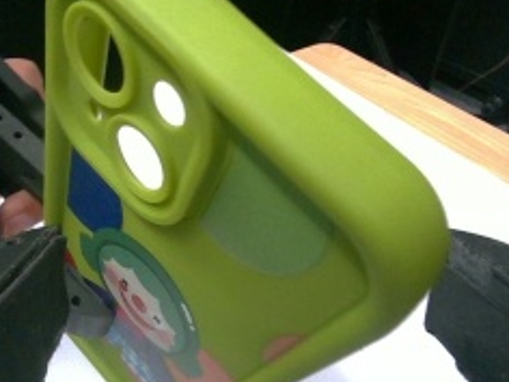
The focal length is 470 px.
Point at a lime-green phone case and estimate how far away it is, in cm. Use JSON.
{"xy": [249, 219], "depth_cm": 6.3}
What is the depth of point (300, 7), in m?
1.464
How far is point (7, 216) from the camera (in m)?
0.173
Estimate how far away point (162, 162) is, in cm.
6.6
